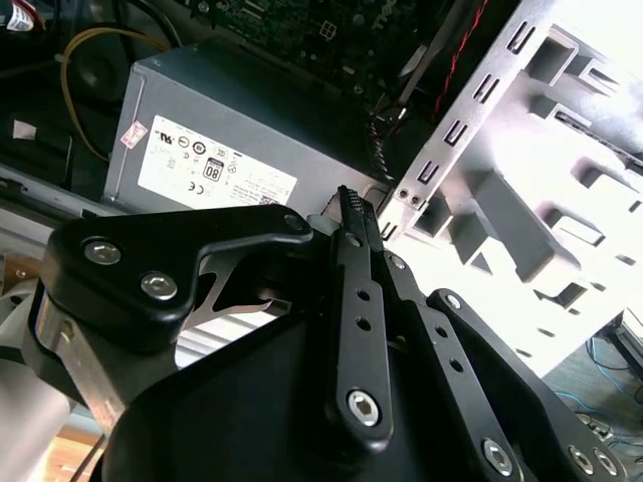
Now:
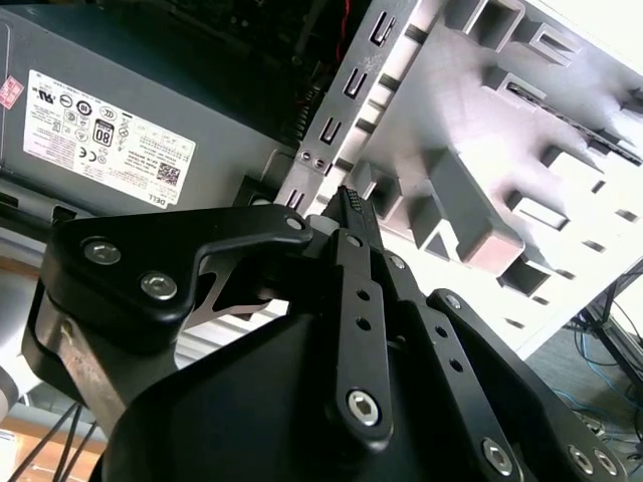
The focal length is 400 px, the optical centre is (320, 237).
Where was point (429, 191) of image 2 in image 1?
[473, 209]
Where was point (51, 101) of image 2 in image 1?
[170, 142]
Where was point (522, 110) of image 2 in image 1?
[567, 136]
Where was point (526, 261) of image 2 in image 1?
hidden
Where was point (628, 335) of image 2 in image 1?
[639, 340]
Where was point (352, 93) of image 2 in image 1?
[451, 141]
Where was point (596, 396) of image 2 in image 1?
[604, 399]
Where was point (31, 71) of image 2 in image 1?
[156, 117]
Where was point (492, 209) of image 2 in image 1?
[546, 231]
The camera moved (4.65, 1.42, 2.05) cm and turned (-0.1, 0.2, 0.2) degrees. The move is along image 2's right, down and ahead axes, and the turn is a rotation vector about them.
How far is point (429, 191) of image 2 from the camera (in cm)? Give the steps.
Match in image 1: (473, 209)
Lens distortion: small
Without the rotation = (473, 209) rotated by (0.1, -0.2, -0.2) degrees = (471, 208)
Parallax in x = 471 - 429 = 42 px
Pixels from centre = 471 - 320 = 151 px
Depth = (focal length * move right - pixels from centre * move ahead) / parallax = (400 * 4.65 - 151 * 2.05) / 42 = (1860 - 309.55) / 42 = 1550.45 / 42 = 36.9 cm
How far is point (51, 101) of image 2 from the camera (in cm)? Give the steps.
Match in image 1: (170, 142)
Lens distortion: small
Without the rotation = (170, 142) rotated by (0.1, -0.2, -0.2) degrees = (168, 142)
Parallax in x = 168 - 51 = 117 px
Pixels from centre = 168 - 320 = -152 px
Depth = (focal length * move right - pixels from centre * move ahead) / parallax = (400 * 4.65 - (-152) * 2.05) / 117 = (1860 - (-311.6)) / 117 = 2171.6 / 117 = 18.6 cm
